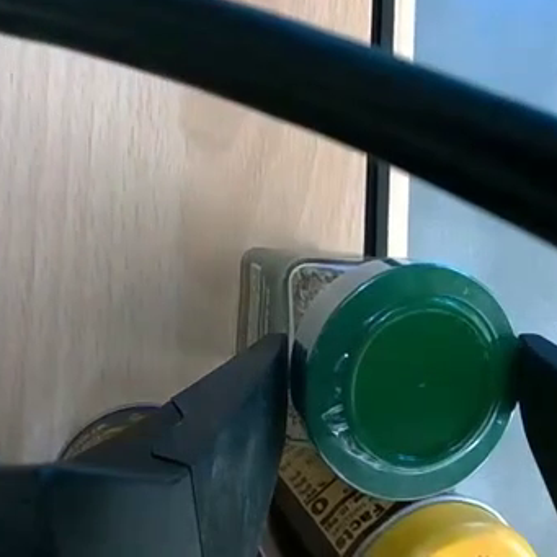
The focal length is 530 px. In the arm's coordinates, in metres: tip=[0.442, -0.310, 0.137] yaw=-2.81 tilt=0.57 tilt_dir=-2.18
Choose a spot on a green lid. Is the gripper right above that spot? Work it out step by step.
Green lid: pixel (407, 402)
Where the gripper would land: (403, 354)
Gap right in the picture ≈ -0.007 m
Gap up in the picture ≈ -0.006 m
Picture right, in the arm's axes = (cos(yaw), sin(yaw)) = (cos(-2.81), sin(-2.81)) = (-0.946, -0.326)
Picture up, in the arm's axes = (-sin(yaw), cos(yaw)) = (0.326, -0.946)
Move = gap right × picture right + gap up × picture up = -0.007 × (-0.946, -0.326) + (-0.006) × (0.326, -0.946) = (0.005, 0.008) m
New position = tip + move = (0.442, -0.310) + (0.005, 0.008) = (0.447, -0.302) m
Length of the move = √(0.005² + 0.008²) = 0.009 m
Lined up (within 0.02 m)? 0.009 < 0.02, so yes
